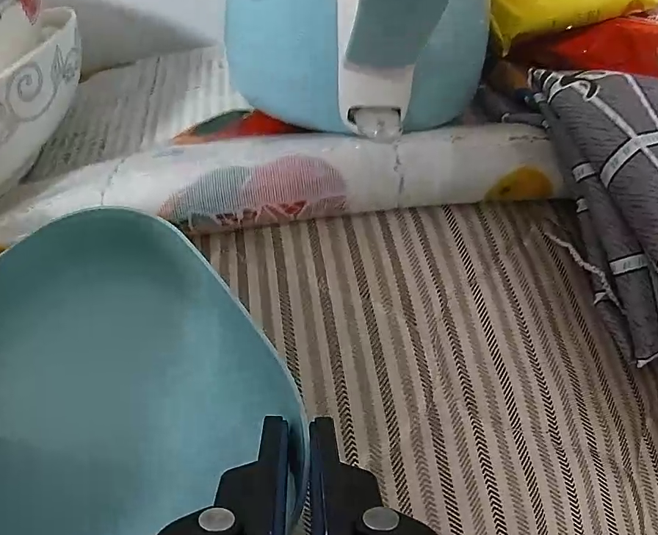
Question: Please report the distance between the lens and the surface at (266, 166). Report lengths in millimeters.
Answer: roughly 179 mm

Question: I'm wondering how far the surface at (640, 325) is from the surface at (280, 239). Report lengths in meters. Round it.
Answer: roughly 0.16 m

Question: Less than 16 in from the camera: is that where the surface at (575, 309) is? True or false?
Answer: true

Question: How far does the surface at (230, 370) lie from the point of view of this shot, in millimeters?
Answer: roughly 136 mm

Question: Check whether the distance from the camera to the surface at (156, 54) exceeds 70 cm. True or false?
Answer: false

